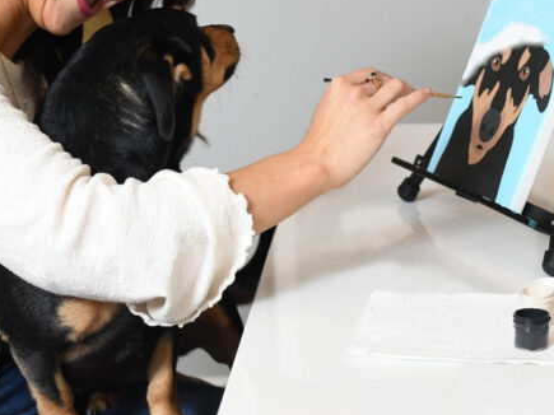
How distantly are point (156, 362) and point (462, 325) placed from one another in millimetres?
384

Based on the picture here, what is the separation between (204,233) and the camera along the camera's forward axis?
101 centimetres

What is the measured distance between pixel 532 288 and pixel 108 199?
0.42 m

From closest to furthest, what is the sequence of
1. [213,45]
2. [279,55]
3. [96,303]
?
[96,303] → [213,45] → [279,55]

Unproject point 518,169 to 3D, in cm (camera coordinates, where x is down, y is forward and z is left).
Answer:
(-4, 125, -28)

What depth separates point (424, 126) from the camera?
1.93 m

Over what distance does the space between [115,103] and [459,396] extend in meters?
0.49

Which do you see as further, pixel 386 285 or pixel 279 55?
pixel 279 55

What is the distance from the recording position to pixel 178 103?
3.98 feet

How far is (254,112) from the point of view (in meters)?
2.56

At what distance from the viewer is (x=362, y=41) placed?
8.21 feet

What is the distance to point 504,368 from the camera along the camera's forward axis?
3.01ft

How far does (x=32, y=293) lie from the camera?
1.11 meters

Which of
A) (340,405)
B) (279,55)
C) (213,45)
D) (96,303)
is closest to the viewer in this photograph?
(340,405)

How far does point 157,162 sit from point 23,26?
296mm

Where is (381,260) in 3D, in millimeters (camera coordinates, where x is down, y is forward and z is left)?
(61, 1242, -121)

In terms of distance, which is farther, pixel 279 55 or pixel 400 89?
pixel 279 55

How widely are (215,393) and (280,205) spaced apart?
0.44 m

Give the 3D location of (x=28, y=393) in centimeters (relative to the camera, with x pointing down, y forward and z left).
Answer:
(21, 126, 28)

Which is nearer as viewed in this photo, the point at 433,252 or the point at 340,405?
the point at 340,405

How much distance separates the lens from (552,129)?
1211 millimetres

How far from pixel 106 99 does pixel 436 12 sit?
148 cm

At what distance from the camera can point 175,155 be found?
1.25 meters
